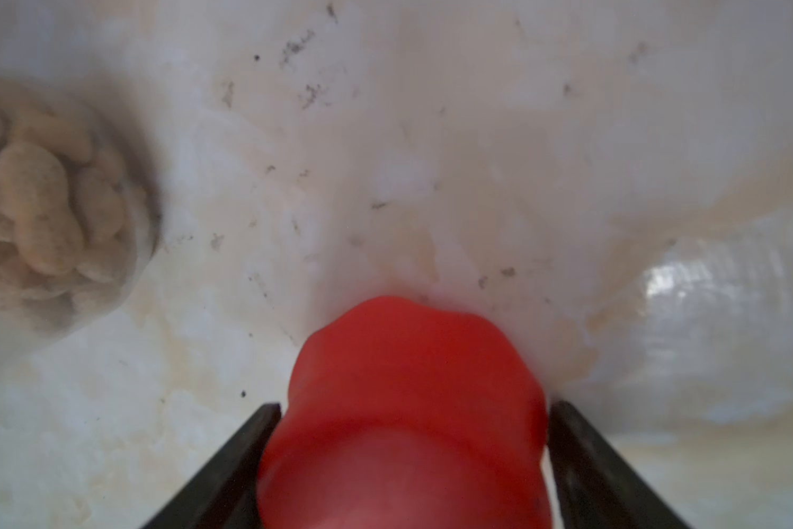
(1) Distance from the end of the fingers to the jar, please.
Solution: roughly 0.109 metres
